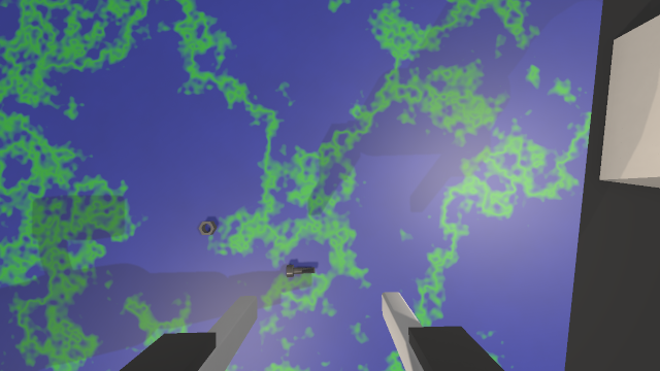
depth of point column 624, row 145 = 95.7 centimetres
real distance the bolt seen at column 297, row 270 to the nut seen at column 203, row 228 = 9.9 centimetres
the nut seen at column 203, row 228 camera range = 25.1 centimetres
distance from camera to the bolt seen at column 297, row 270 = 24.3 centimetres
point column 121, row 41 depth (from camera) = 26.1 centimetres
